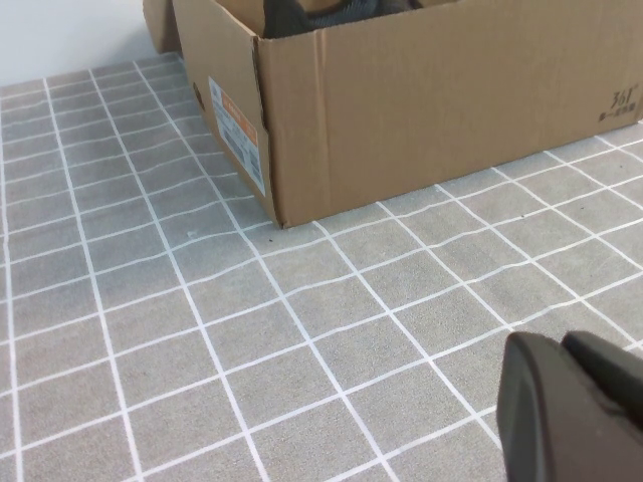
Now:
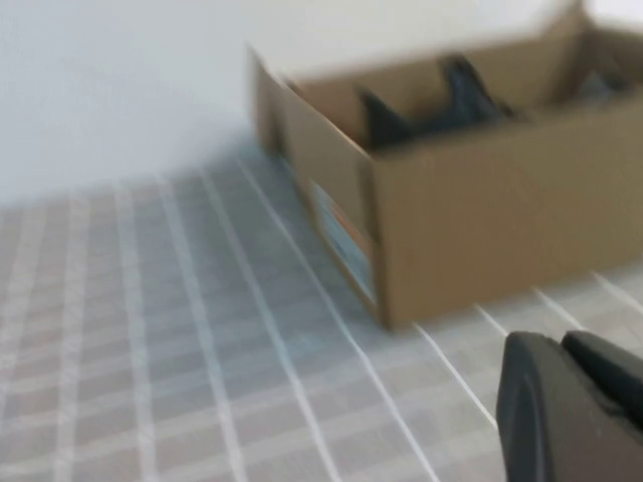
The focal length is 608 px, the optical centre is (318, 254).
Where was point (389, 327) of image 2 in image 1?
[283, 223]
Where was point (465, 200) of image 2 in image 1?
[361, 82]
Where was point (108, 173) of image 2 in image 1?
out of view
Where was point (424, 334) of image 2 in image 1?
[321, 229]
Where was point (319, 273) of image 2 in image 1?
[215, 173]
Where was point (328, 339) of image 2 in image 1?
[220, 238]
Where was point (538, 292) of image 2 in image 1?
[439, 188]
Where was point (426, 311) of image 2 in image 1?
[323, 206]
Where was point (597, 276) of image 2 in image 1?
[495, 169]
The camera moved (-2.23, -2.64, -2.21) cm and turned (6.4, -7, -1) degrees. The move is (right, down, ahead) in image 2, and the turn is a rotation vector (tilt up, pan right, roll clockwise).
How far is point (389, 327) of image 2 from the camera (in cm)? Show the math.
Match in image 1: (283, 223)
Lens distortion: small
Corrected for the turn = (283, 223) rotated by (-6.4, 7, 1) degrees = (357, 291)
Shift in y = 291 - 327 = -36 px
Pixels from centre = 291 - 254 = 37 px
Depth = (focal length * move down - pixels from centre * move ahead) / shift = (608 * (-2.64) - 37 * (-2.21)) / (-36) = (-1605.12 - (-81.77)) / (-36) = -1523.35 / (-36) = 42.3 cm
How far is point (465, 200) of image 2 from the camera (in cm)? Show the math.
Match in image 1: (361, 82)
Lens distortion: small
Corrected for the turn = (361, 82) rotated by (-6.4, 7, 1) degrees = (437, 153)
Shift in y = 153 - 200 = -47 px
Pixels from centre = 153 - 254 = -101 px
Depth = (focal length * move down - pixels from centre * move ahead) / shift = (608 * (-2.64) - (-101) * (-2.21)) / (-47) = (-1605.12 - 223.21) / (-47) = -1828.33 / (-47) = 38.9 cm
